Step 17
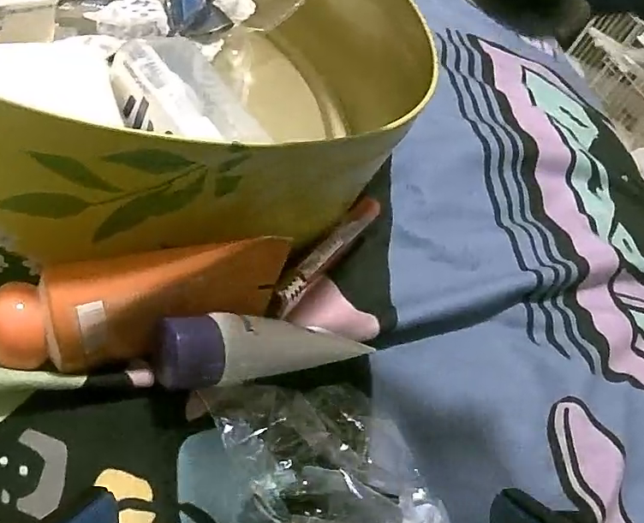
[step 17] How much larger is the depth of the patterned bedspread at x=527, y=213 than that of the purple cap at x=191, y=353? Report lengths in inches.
7.2 inches.

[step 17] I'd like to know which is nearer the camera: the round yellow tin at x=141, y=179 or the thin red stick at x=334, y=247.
The round yellow tin.

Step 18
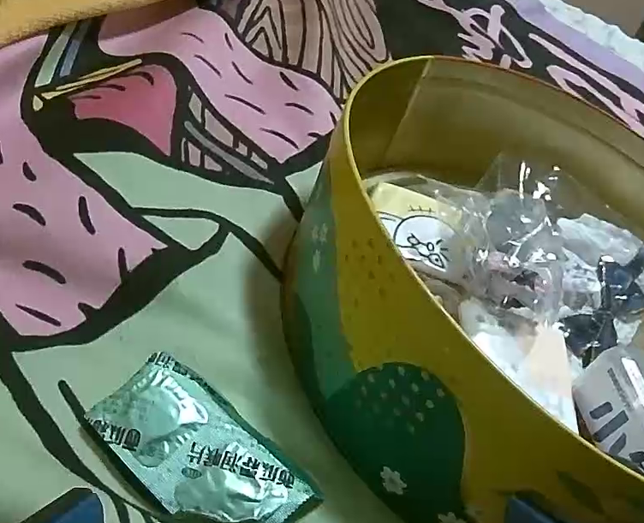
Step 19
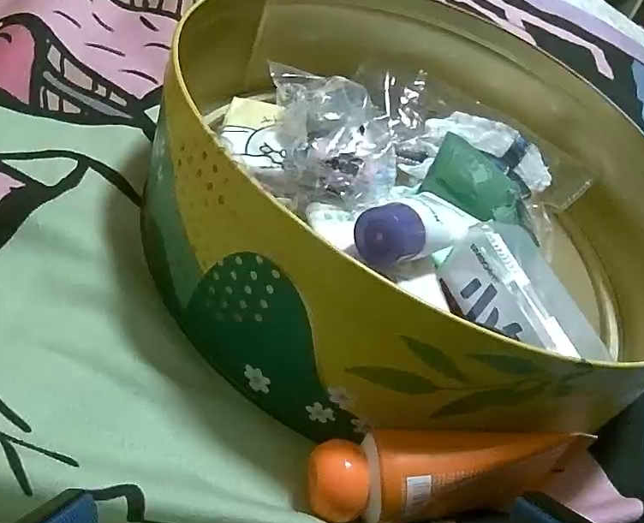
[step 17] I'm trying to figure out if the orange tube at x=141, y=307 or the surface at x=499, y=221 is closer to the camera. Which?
The orange tube at x=141, y=307.

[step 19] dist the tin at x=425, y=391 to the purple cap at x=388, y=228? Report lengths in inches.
2.7 inches.

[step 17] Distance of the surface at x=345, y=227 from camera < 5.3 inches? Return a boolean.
False

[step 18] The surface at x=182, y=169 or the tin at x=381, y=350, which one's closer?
The tin at x=381, y=350.

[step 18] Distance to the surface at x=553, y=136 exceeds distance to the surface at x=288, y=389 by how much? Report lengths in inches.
5.1 inches.

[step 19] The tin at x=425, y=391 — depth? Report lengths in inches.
7.8 inches.

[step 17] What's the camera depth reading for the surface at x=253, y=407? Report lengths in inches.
7.6 inches.

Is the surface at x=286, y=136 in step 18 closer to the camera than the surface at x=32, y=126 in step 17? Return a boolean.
False

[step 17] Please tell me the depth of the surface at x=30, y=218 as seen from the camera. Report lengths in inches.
7.0 inches.

